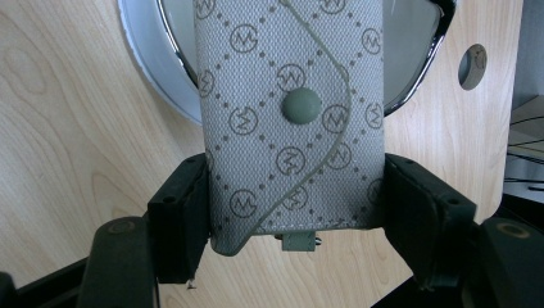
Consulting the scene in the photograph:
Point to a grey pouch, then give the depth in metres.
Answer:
(289, 116), 0.074 metres

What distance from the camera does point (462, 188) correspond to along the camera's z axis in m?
0.368

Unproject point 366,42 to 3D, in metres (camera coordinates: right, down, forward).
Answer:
(0.026, -0.031, 0.077)

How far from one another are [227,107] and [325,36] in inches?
1.28

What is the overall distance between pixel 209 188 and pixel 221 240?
1.6cm

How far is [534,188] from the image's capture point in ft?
4.337

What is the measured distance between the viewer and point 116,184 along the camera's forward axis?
0.183 meters

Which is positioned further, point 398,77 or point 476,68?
point 476,68

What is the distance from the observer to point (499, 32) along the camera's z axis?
12.31 inches

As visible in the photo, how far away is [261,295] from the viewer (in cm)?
26.5

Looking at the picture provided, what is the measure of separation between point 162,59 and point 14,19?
0.233 feet

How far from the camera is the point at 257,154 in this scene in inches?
2.99

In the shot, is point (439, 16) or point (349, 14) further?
point (439, 16)

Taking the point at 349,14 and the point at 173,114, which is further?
the point at 173,114

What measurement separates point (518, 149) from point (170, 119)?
1.572m

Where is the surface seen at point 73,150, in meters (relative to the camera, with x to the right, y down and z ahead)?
(-0.120, -0.002, 0.167)

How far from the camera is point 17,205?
163 millimetres

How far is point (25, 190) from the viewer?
162mm
